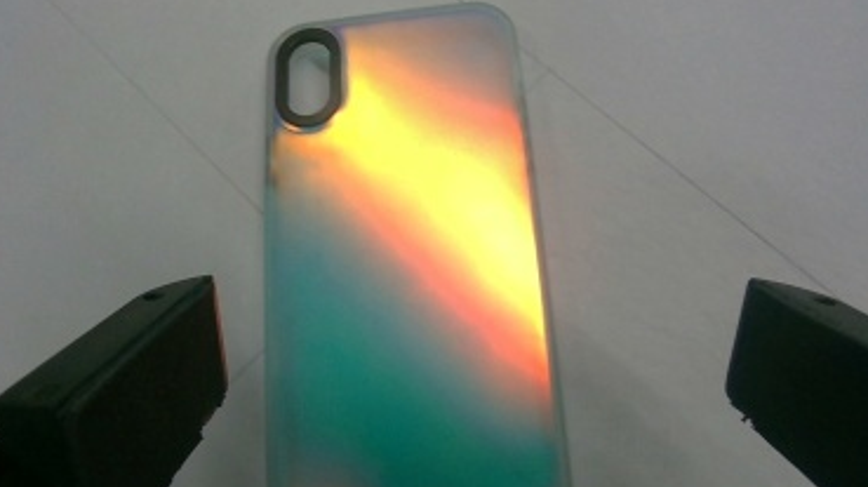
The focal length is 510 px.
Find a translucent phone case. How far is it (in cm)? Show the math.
Position in the image: (415, 455)
Endpoints: (265, 298), (539, 267)
Apparent span = √((539 − 265)² + (298 − 267)²) = 276 px
Actual span ≈ 7.8 cm
Distance from the camera = focal length × actual span ÷ apparent span = 510 × 7.8 ÷ 276 = 14.4 cm
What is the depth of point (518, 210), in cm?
14.7
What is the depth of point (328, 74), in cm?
16.1
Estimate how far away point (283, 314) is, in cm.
14.5
